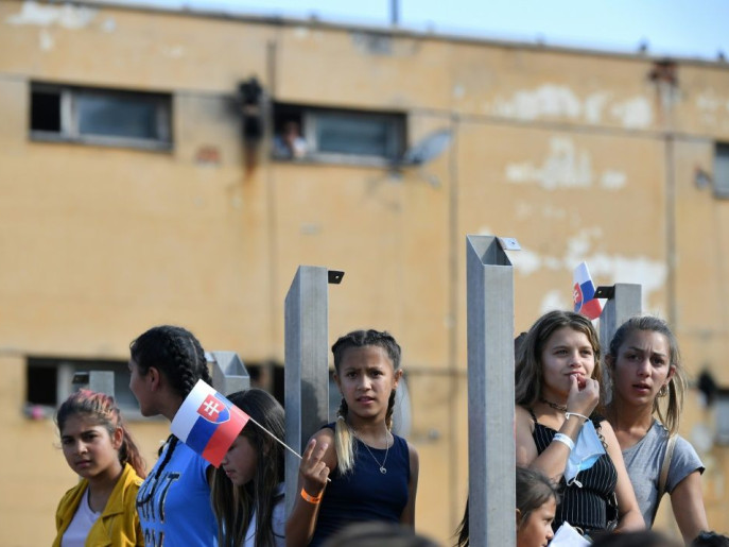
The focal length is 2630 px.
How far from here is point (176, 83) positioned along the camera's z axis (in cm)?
2692

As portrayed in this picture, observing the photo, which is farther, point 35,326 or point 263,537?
point 35,326

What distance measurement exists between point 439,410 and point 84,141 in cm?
482

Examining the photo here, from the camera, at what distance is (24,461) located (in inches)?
1002

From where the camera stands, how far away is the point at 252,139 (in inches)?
1077

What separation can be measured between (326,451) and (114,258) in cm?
1790

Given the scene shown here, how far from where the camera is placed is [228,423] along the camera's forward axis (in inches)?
345

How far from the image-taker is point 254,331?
27.0 m

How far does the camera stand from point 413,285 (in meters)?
28.1

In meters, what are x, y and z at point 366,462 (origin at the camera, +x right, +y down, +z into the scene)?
(0.01, 0.63, 8.81)

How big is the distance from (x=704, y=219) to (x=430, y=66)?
3.90 meters

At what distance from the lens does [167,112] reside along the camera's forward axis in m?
27.1

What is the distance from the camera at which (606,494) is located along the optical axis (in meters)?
8.88

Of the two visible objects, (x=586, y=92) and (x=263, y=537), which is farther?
(x=586, y=92)

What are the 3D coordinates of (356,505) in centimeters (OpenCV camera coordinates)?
(-3, 77, 872)

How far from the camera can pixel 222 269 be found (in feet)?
88.5

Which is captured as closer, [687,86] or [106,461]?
[106,461]

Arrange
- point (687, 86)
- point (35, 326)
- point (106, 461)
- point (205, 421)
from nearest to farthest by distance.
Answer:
point (205, 421) → point (106, 461) → point (35, 326) → point (687, 86)

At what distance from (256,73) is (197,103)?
796 millimetres

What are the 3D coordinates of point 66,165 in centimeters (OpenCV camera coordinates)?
(-297, -108, 2620)

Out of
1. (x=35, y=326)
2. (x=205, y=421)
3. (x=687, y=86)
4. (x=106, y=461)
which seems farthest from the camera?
(x=687, y=86)

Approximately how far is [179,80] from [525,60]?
14.4ft

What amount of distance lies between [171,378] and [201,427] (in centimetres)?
114
